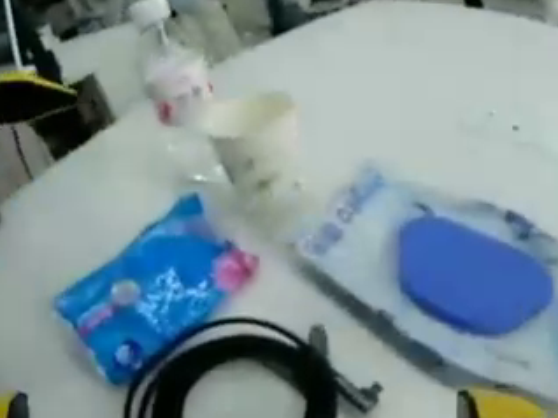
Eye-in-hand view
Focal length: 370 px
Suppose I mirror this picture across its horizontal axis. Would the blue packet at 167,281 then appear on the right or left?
Left.
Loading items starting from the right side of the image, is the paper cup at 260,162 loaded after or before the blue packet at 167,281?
Before.
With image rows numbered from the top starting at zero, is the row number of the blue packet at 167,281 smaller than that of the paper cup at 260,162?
No.
